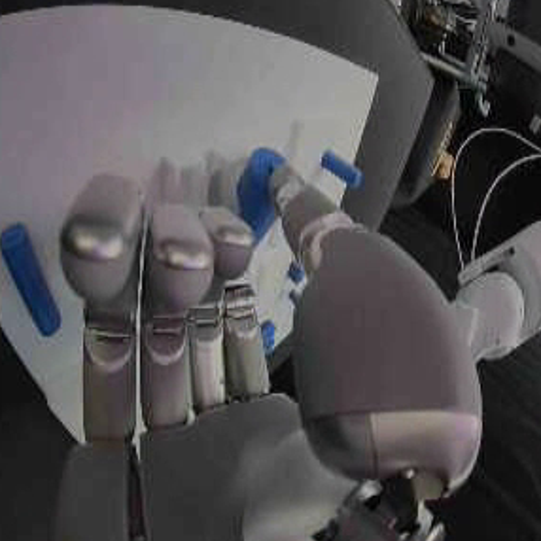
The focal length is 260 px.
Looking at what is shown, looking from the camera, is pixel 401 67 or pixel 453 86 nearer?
pixel 401 67

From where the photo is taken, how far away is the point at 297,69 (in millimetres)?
167

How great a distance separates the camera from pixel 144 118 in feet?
0.357

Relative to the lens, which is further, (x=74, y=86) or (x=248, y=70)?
(x=248, y=70)

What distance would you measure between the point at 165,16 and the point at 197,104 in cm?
4.4

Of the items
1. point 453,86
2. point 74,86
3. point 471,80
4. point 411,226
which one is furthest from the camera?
point 411,226

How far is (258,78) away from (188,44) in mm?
55

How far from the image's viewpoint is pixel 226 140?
0.155 meters

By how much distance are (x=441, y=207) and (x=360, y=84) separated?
277.4 cm

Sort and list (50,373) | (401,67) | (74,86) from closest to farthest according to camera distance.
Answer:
(74,86) → (50,373) → (401,67)

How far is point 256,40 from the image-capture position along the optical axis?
130 millimetres

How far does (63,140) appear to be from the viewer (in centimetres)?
8.4

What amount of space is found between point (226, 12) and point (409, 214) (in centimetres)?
258.3

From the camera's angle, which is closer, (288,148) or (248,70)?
(248,70)

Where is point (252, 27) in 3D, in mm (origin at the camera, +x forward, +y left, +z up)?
(124, 10, 116)

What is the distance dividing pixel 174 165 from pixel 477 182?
116.40 inches

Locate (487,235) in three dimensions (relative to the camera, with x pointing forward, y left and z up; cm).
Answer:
(212.8, -230.6, 26.0)

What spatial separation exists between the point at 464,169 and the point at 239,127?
288.5 centimetres

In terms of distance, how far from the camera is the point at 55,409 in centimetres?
14.2

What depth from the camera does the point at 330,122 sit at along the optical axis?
23.2 cm

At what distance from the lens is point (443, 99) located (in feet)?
3.279

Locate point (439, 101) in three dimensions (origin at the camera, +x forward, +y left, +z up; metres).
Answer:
(1.015, -0.870, 0.677)

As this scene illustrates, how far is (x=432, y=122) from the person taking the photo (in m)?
1.093
